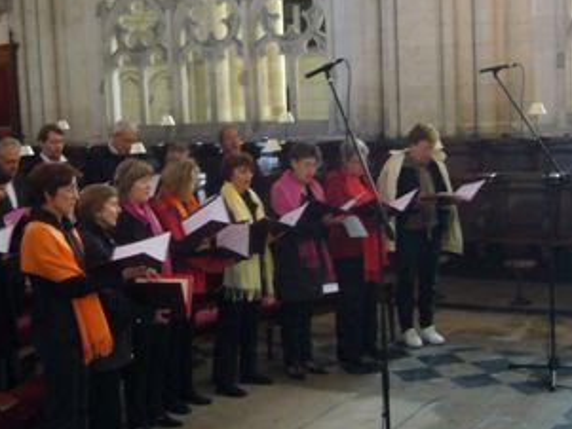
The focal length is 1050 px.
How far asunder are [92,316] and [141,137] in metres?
9.57

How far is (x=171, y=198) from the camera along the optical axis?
617 centimetres

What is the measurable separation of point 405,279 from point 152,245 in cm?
320

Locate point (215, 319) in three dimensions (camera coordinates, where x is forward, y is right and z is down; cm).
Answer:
(660, -44, 67)

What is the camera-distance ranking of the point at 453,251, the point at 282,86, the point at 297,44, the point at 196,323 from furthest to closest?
the point at 282,86 > the point at 297,44 > the point at 453,251 > the point at 196,323

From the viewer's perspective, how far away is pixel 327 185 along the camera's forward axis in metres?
7.12

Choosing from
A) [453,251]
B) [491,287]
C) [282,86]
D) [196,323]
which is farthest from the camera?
[282,86]

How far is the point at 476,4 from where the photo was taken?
11097mm

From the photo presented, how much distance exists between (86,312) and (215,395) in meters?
2.08

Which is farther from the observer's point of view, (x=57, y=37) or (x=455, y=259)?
(x=57, y=37)

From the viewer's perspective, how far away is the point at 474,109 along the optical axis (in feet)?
37.0

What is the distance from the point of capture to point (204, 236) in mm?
5688

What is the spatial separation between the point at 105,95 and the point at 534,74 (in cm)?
569

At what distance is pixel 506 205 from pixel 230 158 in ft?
12.5

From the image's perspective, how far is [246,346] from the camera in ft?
21.9

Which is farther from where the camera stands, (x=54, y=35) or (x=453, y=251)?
(x=54, y=35)

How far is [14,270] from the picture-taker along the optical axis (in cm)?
567

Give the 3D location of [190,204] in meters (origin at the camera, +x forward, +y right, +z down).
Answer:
(6.24, -0.57, -0.06)

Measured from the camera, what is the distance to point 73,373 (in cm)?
453

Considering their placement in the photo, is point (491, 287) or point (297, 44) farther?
point (297, 44)

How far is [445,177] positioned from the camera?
7425mm

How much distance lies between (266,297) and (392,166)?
1432 mm

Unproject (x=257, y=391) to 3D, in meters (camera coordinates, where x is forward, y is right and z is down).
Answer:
(6.49, -0.18, 1.10)
